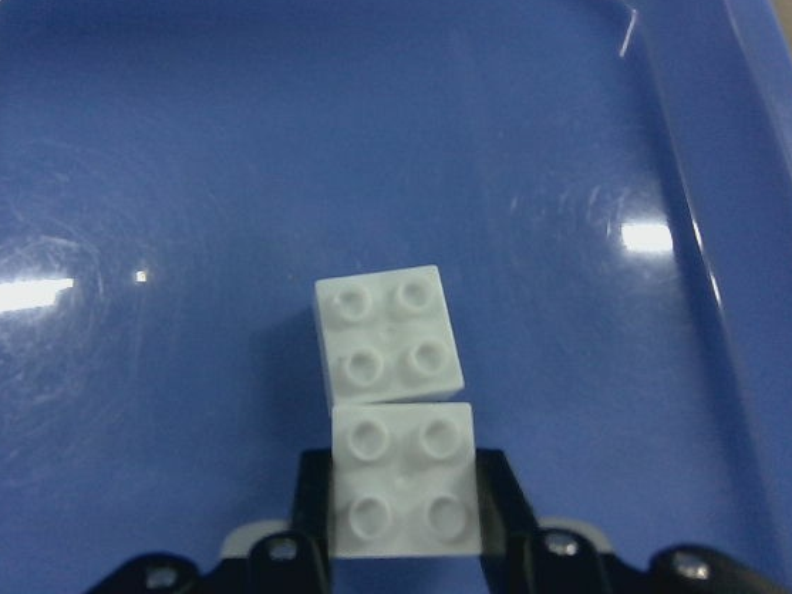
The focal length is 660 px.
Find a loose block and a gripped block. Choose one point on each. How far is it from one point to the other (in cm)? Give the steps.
Loose block: pixel (387, 334), depth ≈ 16.1 cm
Gripped block: pixel (404, 481), depth ≈ 14.3 cm
Difference in the image plane ≈ 3.0 cm
Depth difference = 16.1 - 14.3 = 1.8 cm
Distance = √(difference in the image plane² + depth difference²) = √(3.0² + 1.8²) = 3.5 cm
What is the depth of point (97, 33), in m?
0.213
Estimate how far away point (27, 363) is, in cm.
17.2
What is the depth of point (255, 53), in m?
0.215
